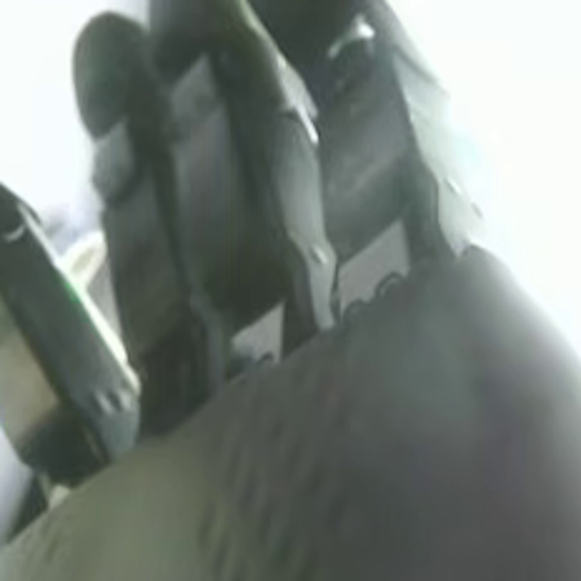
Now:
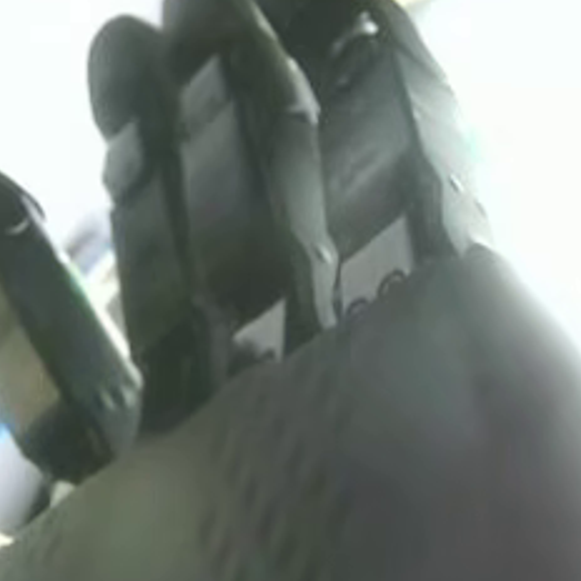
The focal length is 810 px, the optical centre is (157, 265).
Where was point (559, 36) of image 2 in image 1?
[509, 9]
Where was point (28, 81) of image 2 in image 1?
out of view
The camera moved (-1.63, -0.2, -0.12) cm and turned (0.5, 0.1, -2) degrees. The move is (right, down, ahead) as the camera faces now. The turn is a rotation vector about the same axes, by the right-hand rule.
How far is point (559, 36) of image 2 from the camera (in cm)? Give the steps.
Same point in image 1: (509, 9)
Lens distortion: small
Without the rotation = (509, 9) rotated by (-0.5, -0.1, 2) degrees = (515, 29)
Shift in x = 515 − 559 = -44 px
Pixels from centre = 515 − 157 = 358 px
Depth = (focal length × move right − pixels from centre × move ahead) ÷ shift = (810 × (-1.63) − 358 × (-0.12)) ÷ (-44) = (-1320.3 − (-42.96)) ÷ (-44) = -1277.34 ÷ (-44) = 29.0 cm
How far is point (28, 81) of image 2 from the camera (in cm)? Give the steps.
Same point in image 1: out of view, so can't triangulate
Depth ≈ 24.5 cm
